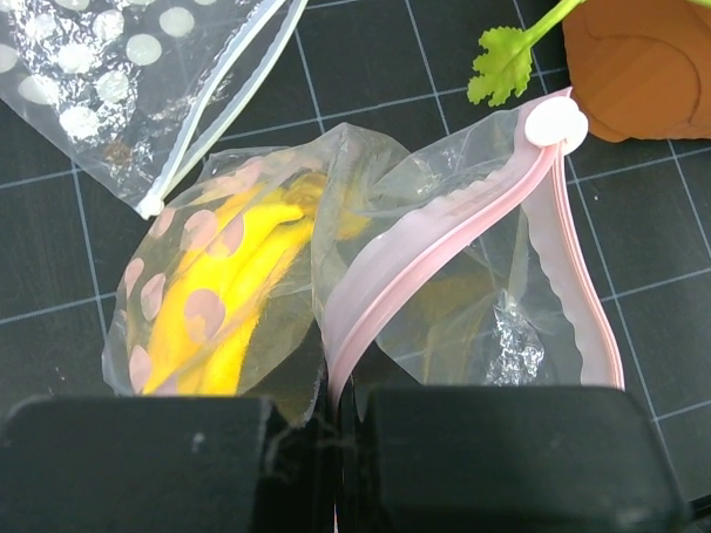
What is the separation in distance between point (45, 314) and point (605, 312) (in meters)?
0.46

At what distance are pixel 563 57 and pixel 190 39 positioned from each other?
1.126ft

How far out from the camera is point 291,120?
1.306 ft

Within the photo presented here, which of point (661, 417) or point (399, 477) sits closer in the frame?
point (399, 477)

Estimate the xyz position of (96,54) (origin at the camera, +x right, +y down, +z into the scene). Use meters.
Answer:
(-0.218, -0.179, 0.382)

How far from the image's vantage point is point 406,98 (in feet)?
1.35

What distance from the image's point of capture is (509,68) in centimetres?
26.5

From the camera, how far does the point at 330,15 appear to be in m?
0.42

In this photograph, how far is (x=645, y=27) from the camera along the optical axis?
0.998 ft

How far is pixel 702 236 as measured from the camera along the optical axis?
1.388 feet

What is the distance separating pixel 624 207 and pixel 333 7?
323 millimetres

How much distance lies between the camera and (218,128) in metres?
0.39

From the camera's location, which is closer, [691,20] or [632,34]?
[691,20]

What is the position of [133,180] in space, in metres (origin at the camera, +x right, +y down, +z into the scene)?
(-0.181, -0.070, 0.370)

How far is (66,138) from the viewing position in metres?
0.37

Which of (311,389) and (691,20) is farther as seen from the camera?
(691,20)

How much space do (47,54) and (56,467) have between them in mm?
459
